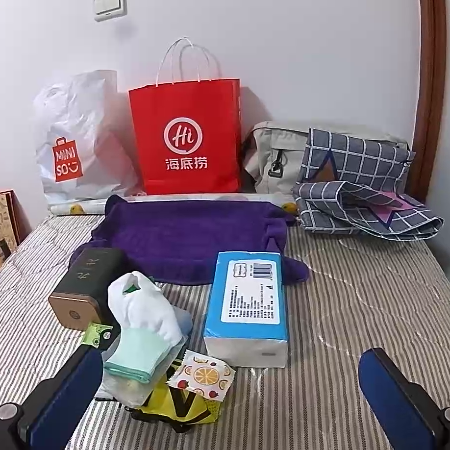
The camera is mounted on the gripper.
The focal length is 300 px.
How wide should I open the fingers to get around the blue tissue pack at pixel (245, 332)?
About 8.9 cm.
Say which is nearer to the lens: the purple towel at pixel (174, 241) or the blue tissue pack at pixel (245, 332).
The closer one is the blue tissue pack.
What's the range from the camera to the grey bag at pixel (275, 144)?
It's roughly 61.9 cm from the lens.
